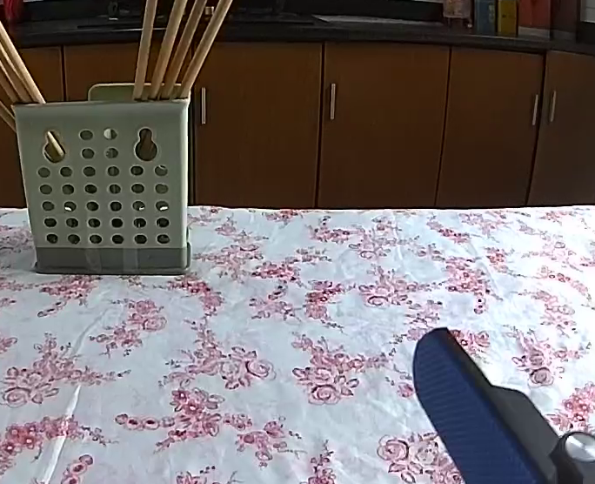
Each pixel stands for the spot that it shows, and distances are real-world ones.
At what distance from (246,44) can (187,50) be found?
116.0 centimetres

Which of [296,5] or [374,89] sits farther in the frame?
[296,5]

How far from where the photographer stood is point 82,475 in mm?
226

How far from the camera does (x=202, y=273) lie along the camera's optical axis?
421 mm

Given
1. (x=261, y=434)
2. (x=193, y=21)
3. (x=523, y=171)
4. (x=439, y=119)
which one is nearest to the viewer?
(x=261, y=434)

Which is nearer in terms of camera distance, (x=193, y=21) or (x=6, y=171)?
(x=193, y=21)

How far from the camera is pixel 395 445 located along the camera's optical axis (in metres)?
0.268

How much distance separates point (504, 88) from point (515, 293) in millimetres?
1384

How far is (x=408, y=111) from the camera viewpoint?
5.185 feet

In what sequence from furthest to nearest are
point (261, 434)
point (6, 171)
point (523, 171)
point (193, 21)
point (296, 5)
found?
point (296, 5) > point (523, 171) > point (6, 171) > point (193, 21) > point (261, 434)

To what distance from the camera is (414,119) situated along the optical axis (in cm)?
159.6

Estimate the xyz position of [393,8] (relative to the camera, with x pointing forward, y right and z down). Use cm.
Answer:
(196.7, 41.2, -90.8)

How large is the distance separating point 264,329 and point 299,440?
10.4cm

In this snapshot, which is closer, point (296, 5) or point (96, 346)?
point (96, 346)

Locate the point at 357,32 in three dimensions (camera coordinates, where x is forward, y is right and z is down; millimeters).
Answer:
(1453, 187, -591)

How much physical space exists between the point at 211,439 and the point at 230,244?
0.233 meters

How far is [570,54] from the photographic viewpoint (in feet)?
5.248

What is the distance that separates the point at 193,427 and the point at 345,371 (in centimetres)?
10.2

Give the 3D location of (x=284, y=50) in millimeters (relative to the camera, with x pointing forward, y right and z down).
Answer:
(1437, -27, -532)

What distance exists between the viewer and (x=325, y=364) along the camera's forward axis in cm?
33.0

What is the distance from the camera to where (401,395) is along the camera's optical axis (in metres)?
0.305

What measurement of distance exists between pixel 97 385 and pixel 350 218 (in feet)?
1.079

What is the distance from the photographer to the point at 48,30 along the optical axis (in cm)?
138.2
